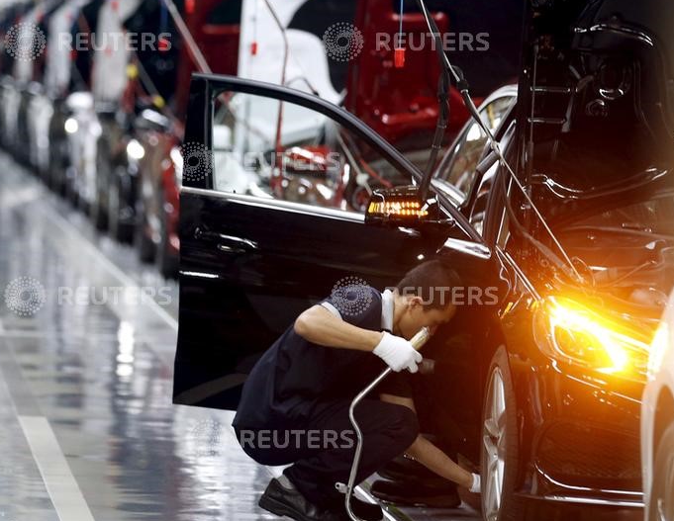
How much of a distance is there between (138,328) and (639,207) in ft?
38.3

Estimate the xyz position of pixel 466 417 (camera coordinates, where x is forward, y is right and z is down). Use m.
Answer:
(15.85, 0.51, 0.62)

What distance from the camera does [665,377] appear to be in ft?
36.6

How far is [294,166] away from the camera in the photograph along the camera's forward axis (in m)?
20.8

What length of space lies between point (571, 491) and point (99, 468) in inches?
179

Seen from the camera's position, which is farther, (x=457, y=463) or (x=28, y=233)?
(x=28, y=233)

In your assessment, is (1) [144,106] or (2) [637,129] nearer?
(2) [637,129]

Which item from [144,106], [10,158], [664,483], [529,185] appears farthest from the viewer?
[10,158]

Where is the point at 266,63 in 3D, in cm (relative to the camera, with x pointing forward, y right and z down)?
(2942, -52, -145)

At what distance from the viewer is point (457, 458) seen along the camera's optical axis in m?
16.9

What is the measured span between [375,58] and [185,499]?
33.2ft

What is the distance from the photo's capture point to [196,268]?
16999mm

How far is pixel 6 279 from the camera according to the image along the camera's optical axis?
33213 millimetres

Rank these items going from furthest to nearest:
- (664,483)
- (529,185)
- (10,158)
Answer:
(10,158), (529,185), (664,483)

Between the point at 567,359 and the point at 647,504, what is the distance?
1863 millimetres

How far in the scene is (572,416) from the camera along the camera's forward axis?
43.8ft

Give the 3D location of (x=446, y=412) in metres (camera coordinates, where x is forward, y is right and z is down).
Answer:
(16.19, 0.44, 0.62)

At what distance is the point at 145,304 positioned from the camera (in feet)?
101

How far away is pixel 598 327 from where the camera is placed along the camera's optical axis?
44.2ft

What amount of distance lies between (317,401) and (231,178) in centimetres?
1085

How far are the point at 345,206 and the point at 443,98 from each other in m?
7.71

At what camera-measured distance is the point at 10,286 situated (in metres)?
32.3

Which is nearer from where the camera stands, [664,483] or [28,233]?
[664,483]
